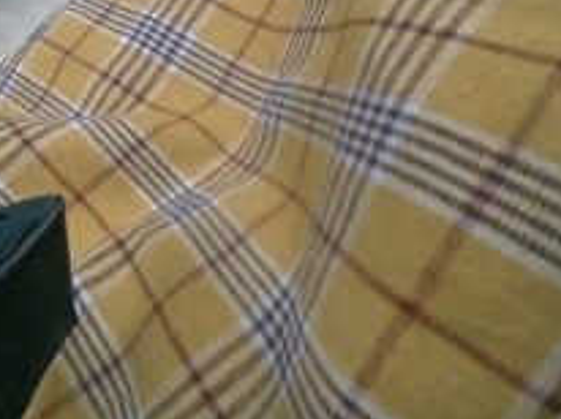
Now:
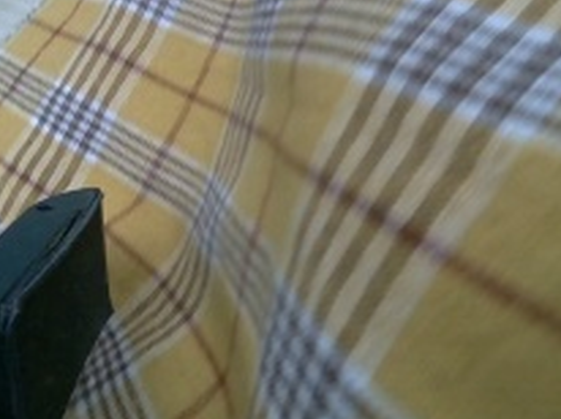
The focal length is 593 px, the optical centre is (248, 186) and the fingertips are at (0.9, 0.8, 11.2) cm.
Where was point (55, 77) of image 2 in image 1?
[143, 7]
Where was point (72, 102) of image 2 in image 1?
[158, 25]
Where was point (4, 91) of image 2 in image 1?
[96, 18]
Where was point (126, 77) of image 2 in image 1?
[205, 8]
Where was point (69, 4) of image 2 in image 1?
out of view
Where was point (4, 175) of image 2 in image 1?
[98, 80]
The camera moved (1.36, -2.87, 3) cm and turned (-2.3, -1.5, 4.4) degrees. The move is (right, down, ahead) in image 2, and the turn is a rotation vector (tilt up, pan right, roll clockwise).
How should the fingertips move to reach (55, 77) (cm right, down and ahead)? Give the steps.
In image 1: (143, 7)
Lens distortion: small
Corrected for the turn = (143, 7) rotated by (2.3, 1.5, -4.4) degrees = (143, -10)
Shift in x = 143 - 55 = 88 px
Pixels from centre = 143 - 248 = -105 px
Depth = (focal length * move right - pixels from centre * move ahead) / shift = (593 * 1.36 - (-105) * 3) / 88 = (806.48 - (-315)) / 88 = 1121.48 / 88 = 12.7 cm
Right of the camera = (x - centre x) * depth / focal length = (55 - 248) * 12.7 / 593 = -4.1 cm
Down from the camera = (y - centre y) * depth / focal length = (77 - 186) * 12.7 / 593 = -2.3 cm
Offset = (right, down, depth) - fingertips = (-4.1, -2.3, 12.7) - (0.9, 0.8, 11.2) = (-5.0, -3.1, 1.5) cm
Is that point where the fingertips would close? no
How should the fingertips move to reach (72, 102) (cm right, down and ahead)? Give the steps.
In image 1: (158, 25)
Lens distortion: small
Corrected for the turn = (158, 25) rotated by (2.3, 1.5, -4.4) degrees = (160, 7)
Shift in y = 7 - 102 = -95 px
Pixels from centre = 7 - 186 = -179 px
Depth = (focal length * move down - pixels from centre * move ahead) / shift = (593 * (-2.87) - (-179) * 3) / (-95) = (-1701.91 - (-537)) / (-95) = -1164.91 / (-95) = 12.3 cm
Right of the camera = (x - centre x) * depth / focal length = (72 - 248) * 12.3 / 593 = -3.7 cm
Down from the camera = (y - centre y) * depth / focal length = (102 - 186) * 12.3 / 593 = -1.7 cm
Offset = (right, down, depth) - fingertips = (-3.7, -1.7, 12.3) - (0.9, 0.8, 11.2) = (-4.6, -2.5, 1.1) cm
Is that point where the fingertips would close? no
